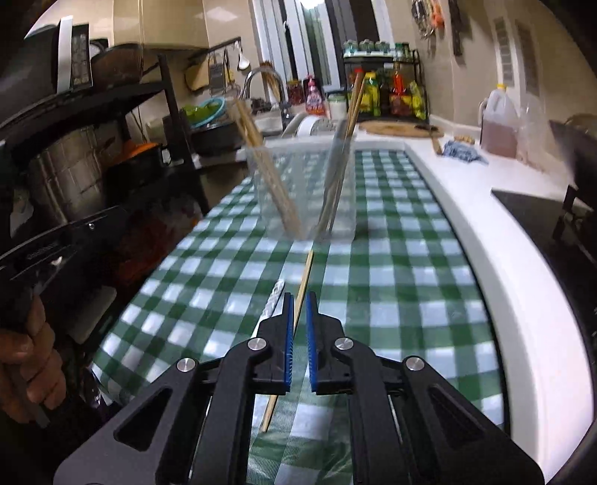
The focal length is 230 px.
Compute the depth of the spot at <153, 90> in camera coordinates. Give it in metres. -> 0.553
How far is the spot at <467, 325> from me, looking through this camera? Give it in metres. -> 0.185
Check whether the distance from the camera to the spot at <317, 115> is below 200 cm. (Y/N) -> Y
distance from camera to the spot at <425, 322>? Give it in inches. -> 8.1
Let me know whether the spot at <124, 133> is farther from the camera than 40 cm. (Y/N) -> Y
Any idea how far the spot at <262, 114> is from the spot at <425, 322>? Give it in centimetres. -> 121.3
